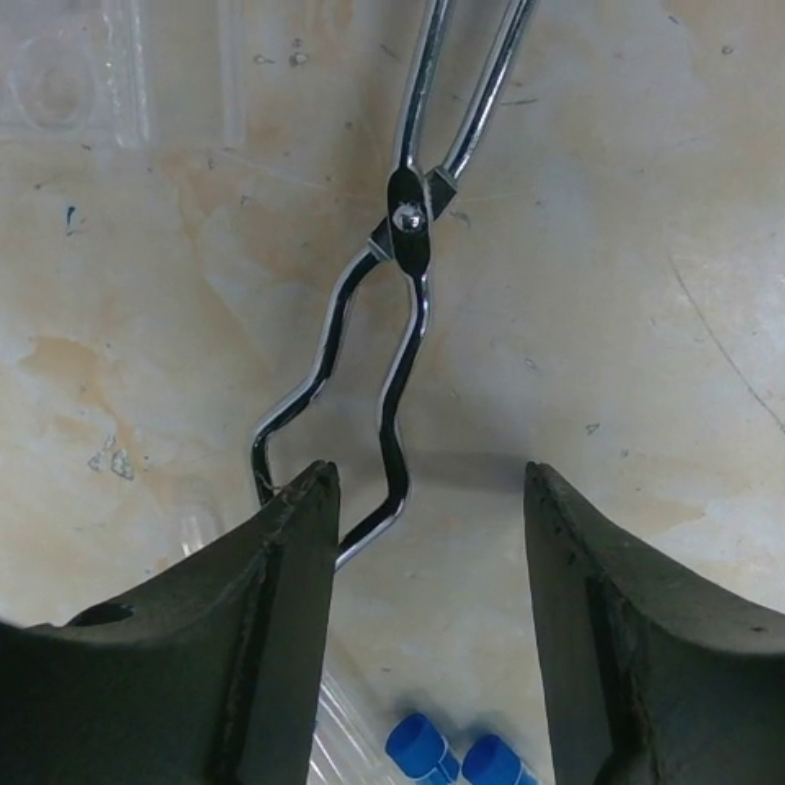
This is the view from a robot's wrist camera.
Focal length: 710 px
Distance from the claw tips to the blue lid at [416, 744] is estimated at 70 millimetres.
